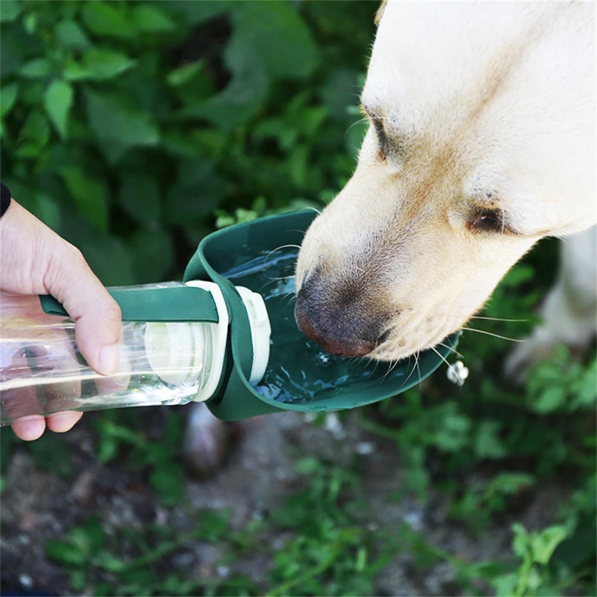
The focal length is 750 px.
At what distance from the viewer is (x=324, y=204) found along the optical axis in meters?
2.68

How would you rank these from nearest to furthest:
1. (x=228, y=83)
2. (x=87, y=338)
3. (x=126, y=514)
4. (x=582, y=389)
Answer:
(x=87, y=338) < (x=582, y=389) < (x=126, y=514) < (x=228, y=83)

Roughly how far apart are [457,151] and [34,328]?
0.90 metres

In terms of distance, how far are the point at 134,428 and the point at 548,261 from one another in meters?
1.71

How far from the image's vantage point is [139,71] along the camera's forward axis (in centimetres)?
240

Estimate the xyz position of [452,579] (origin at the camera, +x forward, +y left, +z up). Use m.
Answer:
(2.35, -0.48, -0.88)

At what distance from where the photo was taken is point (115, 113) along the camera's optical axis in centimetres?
217

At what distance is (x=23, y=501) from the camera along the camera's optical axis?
2.34 metres

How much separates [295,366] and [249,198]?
1289mm

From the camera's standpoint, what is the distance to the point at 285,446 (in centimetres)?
258

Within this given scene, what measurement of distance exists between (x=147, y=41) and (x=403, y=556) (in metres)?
1.87

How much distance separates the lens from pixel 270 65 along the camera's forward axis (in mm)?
2621

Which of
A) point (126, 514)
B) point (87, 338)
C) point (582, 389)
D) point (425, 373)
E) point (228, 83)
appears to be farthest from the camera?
point (228, 83)

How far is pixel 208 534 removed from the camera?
2.33 meters

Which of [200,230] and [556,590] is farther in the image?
[200,230]

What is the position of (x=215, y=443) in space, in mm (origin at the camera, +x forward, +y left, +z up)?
(2525, 279, -486)

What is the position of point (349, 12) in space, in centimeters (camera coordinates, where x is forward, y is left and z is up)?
(277, -19, 105)

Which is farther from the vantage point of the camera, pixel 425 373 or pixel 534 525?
pixel 534 525

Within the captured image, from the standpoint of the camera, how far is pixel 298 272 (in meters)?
1.65

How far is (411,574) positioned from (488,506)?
33 cm

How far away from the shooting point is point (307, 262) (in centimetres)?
162

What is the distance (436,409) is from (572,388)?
49 centimetres

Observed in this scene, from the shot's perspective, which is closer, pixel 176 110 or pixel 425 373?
pixel 425 373
